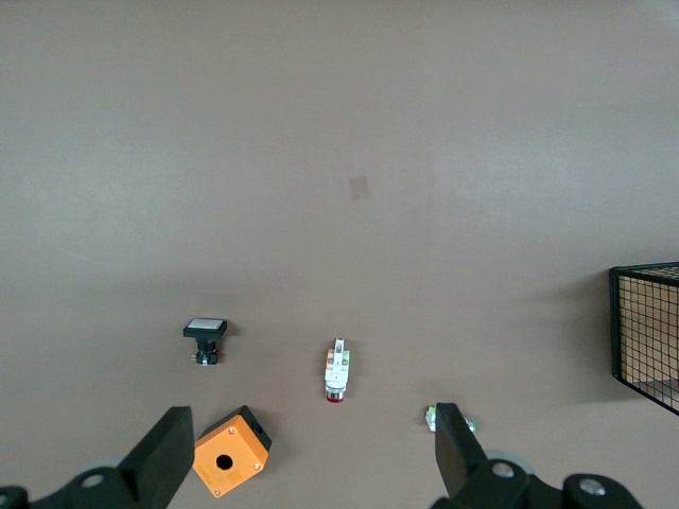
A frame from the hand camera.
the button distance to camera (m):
0.54
